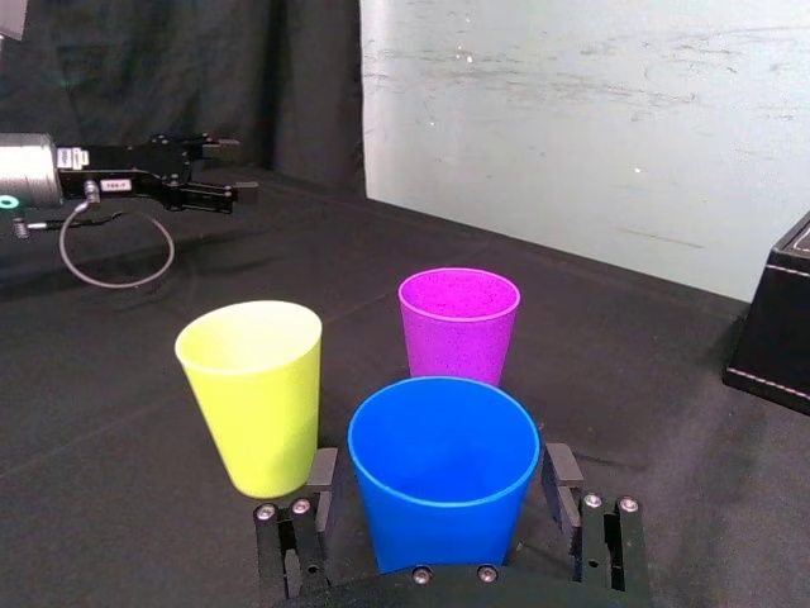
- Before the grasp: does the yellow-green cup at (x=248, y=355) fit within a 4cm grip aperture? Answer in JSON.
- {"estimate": false}
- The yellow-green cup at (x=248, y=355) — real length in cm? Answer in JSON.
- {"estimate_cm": 9.5}
